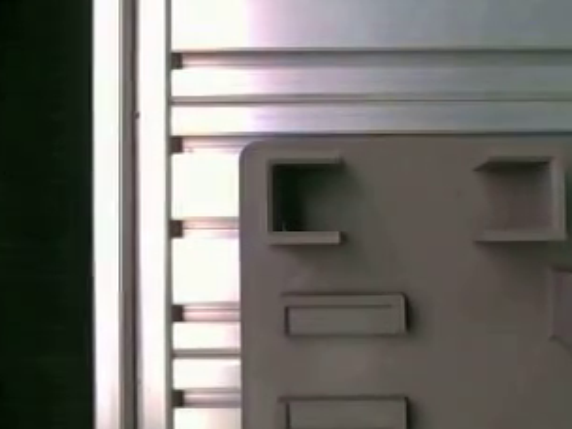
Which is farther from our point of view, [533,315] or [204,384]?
[204,384]

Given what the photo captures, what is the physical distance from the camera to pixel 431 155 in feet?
1.128

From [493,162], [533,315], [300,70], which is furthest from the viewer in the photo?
[300,70]

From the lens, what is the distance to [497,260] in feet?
1.112

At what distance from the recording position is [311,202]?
1.147 ft

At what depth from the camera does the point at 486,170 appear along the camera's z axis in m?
0.339

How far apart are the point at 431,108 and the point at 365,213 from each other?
60 mm

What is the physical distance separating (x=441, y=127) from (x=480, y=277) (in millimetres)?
74

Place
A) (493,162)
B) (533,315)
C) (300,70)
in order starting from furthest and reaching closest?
(300,70) > (533,315) > (493,162)

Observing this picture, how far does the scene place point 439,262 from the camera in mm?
342

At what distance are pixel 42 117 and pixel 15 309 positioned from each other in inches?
12.32

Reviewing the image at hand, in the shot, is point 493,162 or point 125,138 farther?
point 125,138

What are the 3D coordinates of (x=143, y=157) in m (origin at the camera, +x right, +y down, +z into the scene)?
(-0.066, -0.027, 0.363)

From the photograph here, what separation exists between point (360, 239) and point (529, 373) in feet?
0.329

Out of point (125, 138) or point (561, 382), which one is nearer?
point (561, 382)

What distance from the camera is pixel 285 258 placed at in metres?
0.349

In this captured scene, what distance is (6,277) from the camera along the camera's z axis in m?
1.252

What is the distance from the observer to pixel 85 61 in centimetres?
124.7

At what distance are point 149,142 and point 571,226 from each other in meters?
0.202

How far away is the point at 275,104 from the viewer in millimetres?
360

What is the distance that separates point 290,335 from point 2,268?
1.015 metres

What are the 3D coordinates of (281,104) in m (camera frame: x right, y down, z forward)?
(-0.002, -0.053, 0.360)

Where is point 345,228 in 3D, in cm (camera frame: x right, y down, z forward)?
(2.8, 0.6, 34.7)
